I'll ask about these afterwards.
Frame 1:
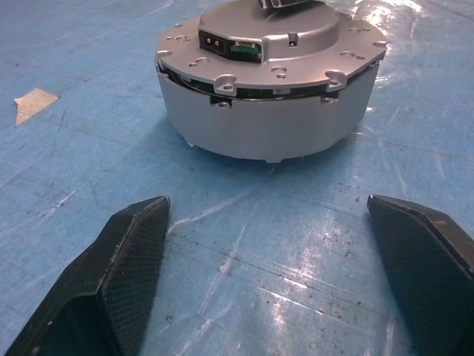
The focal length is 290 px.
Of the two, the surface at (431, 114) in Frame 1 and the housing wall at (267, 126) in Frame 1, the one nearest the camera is the housing wall at (267, 126) in Frame 1.
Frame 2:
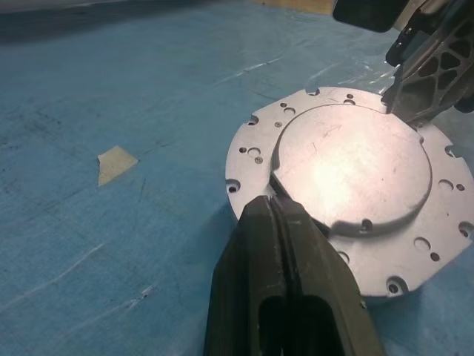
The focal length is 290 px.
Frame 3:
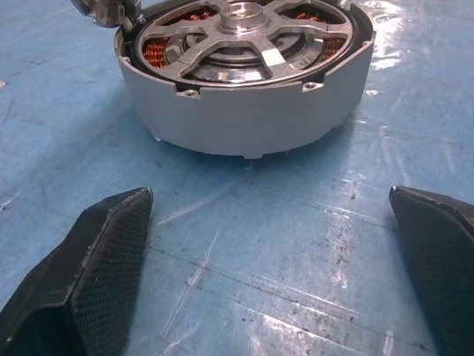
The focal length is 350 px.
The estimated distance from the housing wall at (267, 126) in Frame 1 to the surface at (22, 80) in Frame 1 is 184 millimeters.
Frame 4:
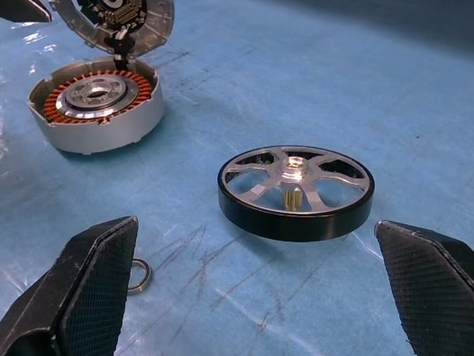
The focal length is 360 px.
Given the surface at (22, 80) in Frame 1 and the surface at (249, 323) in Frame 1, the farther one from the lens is the surface at (22, 80) in Frame 1.
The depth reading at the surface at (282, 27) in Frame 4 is 409 millimeters.
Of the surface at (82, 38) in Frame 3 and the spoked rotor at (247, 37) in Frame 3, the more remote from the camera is the surface at (82, 38) in Frame 3.
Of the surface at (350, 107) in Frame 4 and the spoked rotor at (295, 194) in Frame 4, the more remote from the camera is the surface at (350, 107) in Frame 4.
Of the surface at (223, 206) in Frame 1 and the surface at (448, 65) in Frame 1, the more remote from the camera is the surface at (448, 65) in Frame 1.
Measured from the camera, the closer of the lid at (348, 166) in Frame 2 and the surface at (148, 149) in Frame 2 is the lid at (348, 166) in Frame 2.
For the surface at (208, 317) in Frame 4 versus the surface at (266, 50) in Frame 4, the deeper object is the surface at (266, 50) in Frame 4.
